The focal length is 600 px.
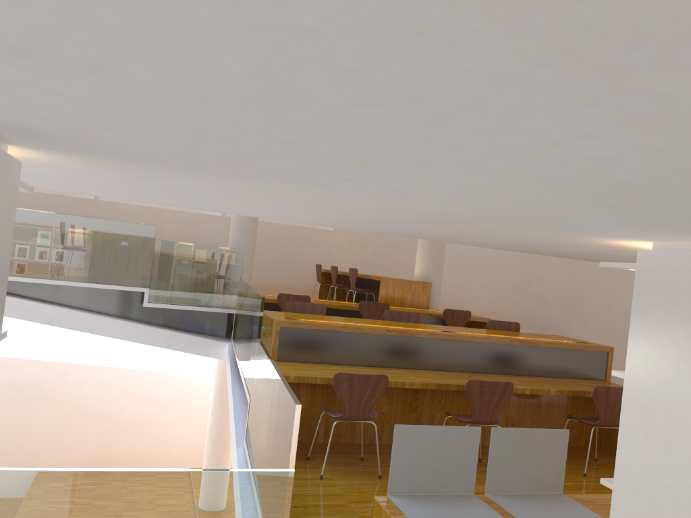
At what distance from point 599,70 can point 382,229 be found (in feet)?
6.72

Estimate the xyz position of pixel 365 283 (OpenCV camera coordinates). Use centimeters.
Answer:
(36, 45, 1096)

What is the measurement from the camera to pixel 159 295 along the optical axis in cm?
724

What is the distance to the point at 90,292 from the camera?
717 cm

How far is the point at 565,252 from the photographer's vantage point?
267cm

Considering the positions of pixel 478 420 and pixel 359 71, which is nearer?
pixel 359 71

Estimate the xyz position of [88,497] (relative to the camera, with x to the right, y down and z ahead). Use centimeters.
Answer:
(-99, 92, 230)

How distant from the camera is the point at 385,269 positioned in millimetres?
12135

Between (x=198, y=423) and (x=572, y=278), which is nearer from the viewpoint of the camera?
(x=572, y=278)

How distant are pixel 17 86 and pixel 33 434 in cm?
1119

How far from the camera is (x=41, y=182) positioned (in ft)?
6.77

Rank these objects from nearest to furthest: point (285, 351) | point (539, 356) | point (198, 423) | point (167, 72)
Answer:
1. point (167, 72)
2. point (285, 351)
3. point (539, 356)
4. point (198, 423)

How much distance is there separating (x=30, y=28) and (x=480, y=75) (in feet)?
1.28

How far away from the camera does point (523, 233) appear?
1.94m

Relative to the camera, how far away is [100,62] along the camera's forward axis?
0.59 m

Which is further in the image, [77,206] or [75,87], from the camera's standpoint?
[77,206]

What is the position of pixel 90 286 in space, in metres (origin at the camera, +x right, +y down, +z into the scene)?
(-2.96, 0.33, 6.95)

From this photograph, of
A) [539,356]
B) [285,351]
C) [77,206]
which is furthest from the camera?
[77,206]

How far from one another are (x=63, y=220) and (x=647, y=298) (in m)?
6.56

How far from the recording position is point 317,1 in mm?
400

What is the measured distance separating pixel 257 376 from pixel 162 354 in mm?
7363

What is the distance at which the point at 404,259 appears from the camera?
40.2 ft

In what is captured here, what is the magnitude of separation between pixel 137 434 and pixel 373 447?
7446 mm
